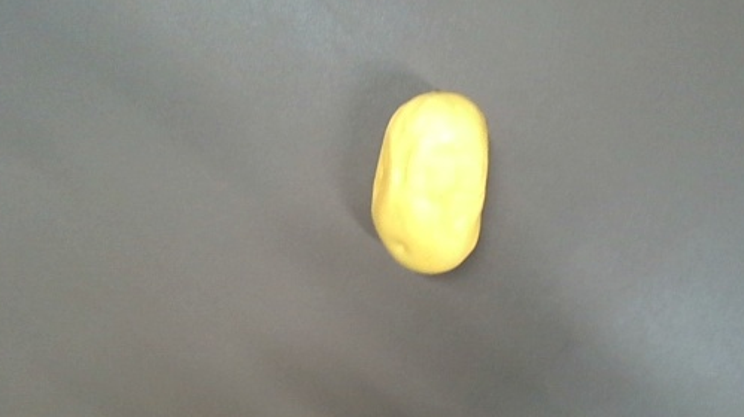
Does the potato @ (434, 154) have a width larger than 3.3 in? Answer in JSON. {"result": false}
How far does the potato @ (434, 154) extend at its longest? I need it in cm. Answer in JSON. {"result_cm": 8.6}
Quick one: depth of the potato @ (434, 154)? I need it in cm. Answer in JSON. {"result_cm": 25.3}
